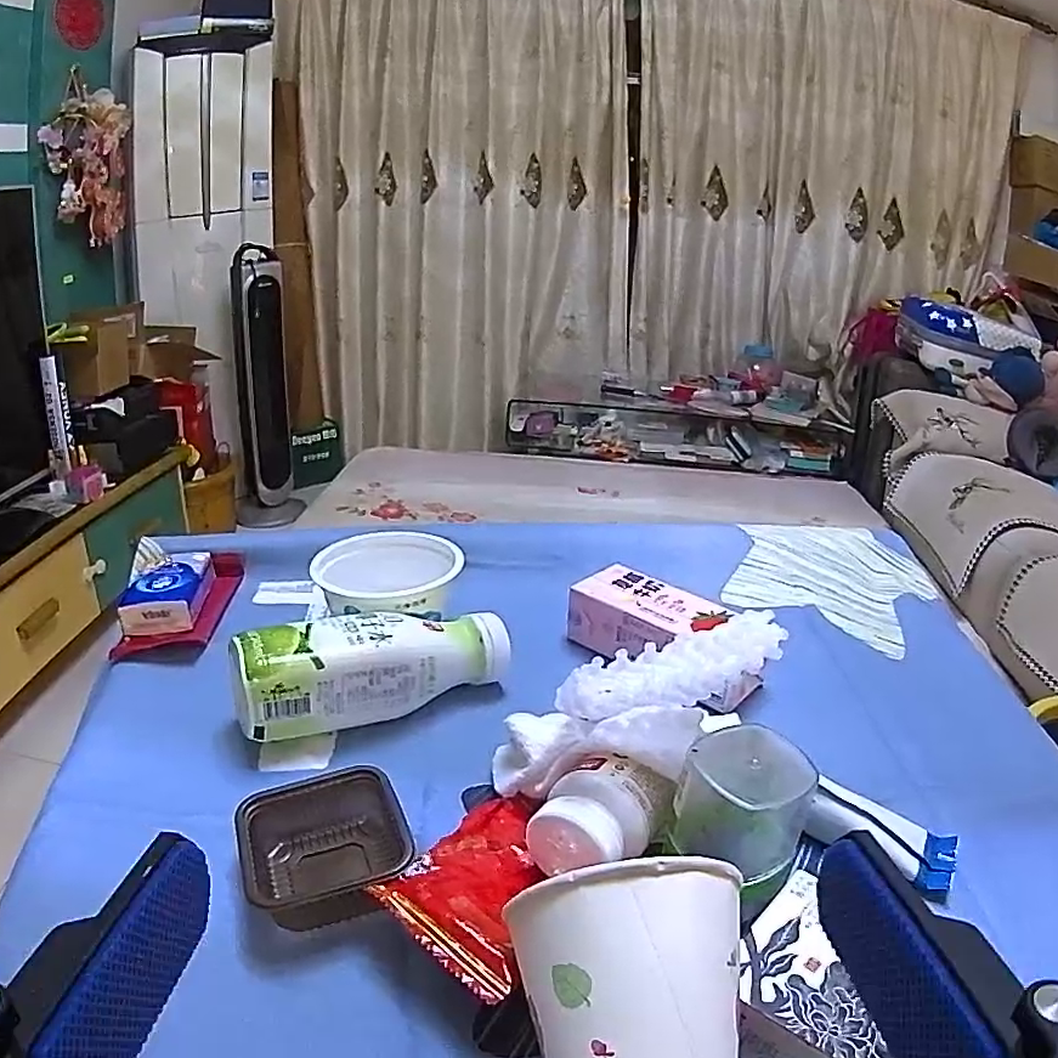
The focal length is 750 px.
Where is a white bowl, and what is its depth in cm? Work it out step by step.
Position in the image: (384, 570)
Edge pixels: (310, 568), (455, 578)
Span in the image = sqrt((455 - 310)^2 + (578 - 568)^2) = 145 px
Actual span ≈ 9.2 cm
Depth = focal length * actual span / span in the image = 750 * 9.2 / 145 = 47.6 cm
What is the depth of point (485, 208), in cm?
248.4
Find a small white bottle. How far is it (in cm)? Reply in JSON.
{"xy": [606, 805], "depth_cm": 28.8}
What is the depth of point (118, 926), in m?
0.08
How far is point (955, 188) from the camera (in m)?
2.13
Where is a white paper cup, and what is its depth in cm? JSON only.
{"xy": [627, 954], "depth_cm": 19.9}
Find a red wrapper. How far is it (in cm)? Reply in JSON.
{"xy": [451, 893], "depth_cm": 26.5}
